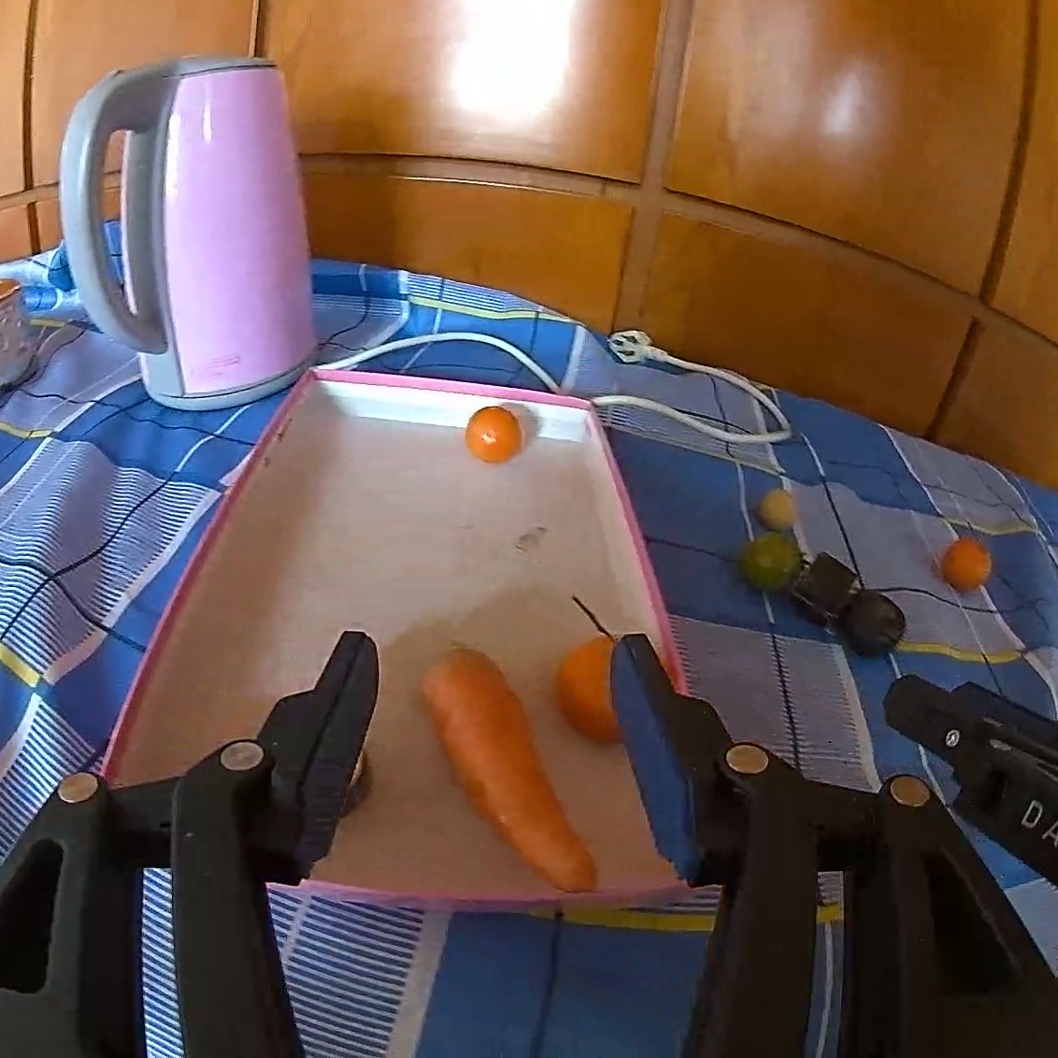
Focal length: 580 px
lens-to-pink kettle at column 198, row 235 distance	300 mm
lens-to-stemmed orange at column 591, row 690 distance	189 mm
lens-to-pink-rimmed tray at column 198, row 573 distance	210 mm
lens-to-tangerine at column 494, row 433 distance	331 mm
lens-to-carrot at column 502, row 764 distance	162 mm
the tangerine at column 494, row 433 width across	35 mm
